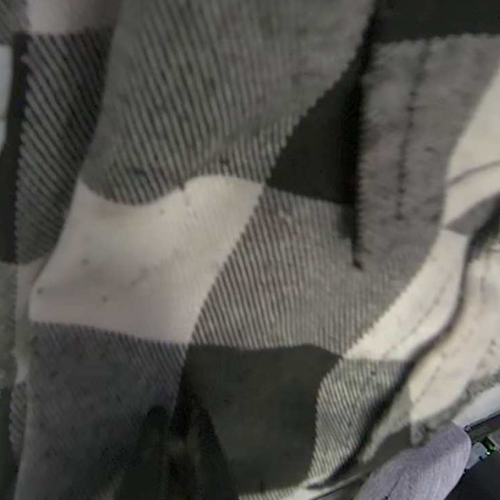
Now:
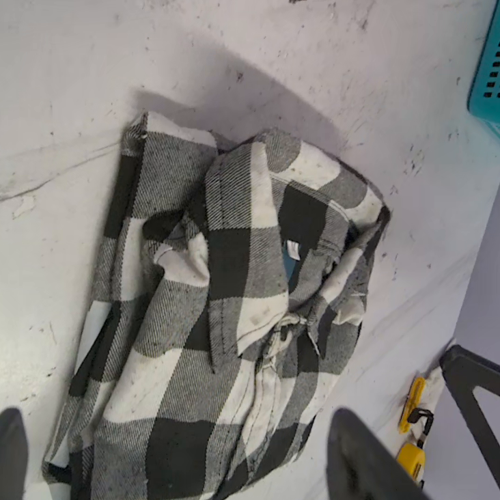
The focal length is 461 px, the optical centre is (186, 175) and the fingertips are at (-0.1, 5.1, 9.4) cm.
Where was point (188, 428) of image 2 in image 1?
[270, 362]
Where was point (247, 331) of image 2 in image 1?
[489, 160]
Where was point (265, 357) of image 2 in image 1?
out of view
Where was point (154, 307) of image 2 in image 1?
[126, 55]
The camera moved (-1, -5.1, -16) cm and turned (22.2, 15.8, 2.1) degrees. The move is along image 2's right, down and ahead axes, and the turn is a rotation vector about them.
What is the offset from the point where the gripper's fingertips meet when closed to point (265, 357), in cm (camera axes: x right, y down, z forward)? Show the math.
In image 1: out of view, so can't triangulate
Depth ≈ 26.1 cm
Right of the camera ≈ 4.5 cm
Down from the camera ≈ 9.7 cm
From the fingertips = (right, down, depth) − fingertips = (4.5, 9.7, 26.1) − (-0.1, 5.1, 9.4) = (4.6, 4.6, 16.7) cm
Would the fingertips close on that exact spot? no
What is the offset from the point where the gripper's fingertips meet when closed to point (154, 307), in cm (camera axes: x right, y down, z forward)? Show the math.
In image 1: (126, 55)
Lens distortion: small
Without the rotation = (126, 55) rotated by (-22.2, -15.8, -2.1) degrees = (-11, 240)
Disparity in x = -11 − 154 = -165 px
Pixels from centre = -11 − 186 = -197 px
Depth = (focal length × move right − pixels from centre × move ahead) / disparity = (461 × (-1) − (-197) × (-16)) / (-165) = (-461 − 3152) / (-165) = -3613 / (-165) = 21.9 cm
Right of the camera ≈ -1.5 cm
Down from the camera ≈ 5.9 cm
From the fingertips = (right, down, depth) − fingertips = (-1.5, 5.9, 21.9) − (-0.1, 5.1, 9.4) = (-1.4, 0.8, 12.5) cm
Would the fingertips close on that exact spot? no
